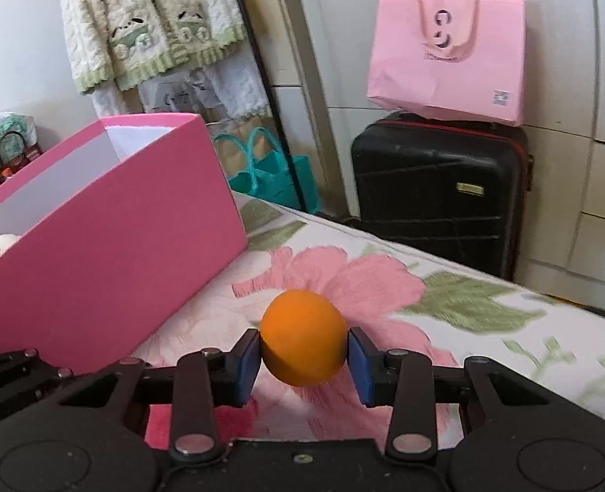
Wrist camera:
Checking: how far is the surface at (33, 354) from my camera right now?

14.5 cm

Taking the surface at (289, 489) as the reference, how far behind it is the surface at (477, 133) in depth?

56.9 cm

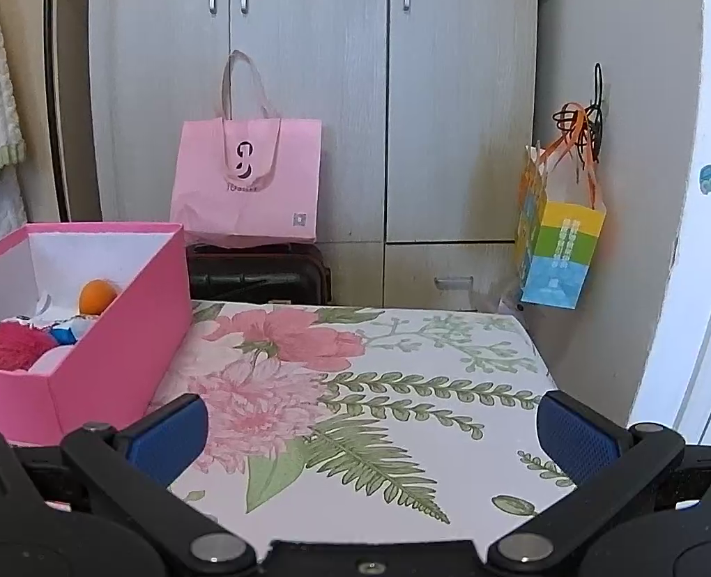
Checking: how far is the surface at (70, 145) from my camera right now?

124.4 cm

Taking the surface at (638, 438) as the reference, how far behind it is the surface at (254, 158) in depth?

95.9 cm

